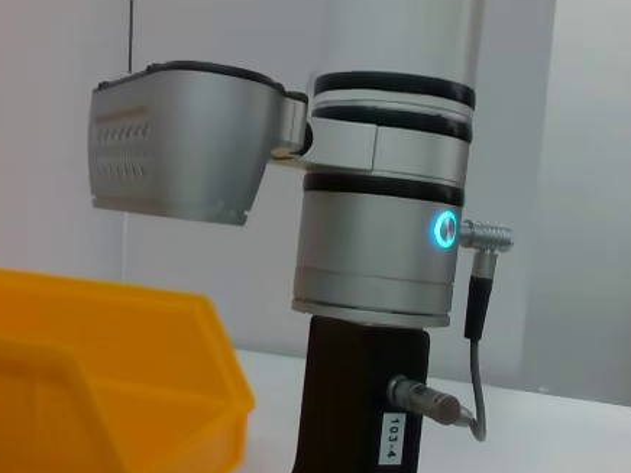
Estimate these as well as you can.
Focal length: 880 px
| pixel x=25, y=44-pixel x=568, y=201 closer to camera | pixel x=25, y=44 |
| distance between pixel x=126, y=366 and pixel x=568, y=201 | 2234 mm |
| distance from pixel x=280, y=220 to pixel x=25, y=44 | 283 mm |
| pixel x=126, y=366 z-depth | 539 mm |
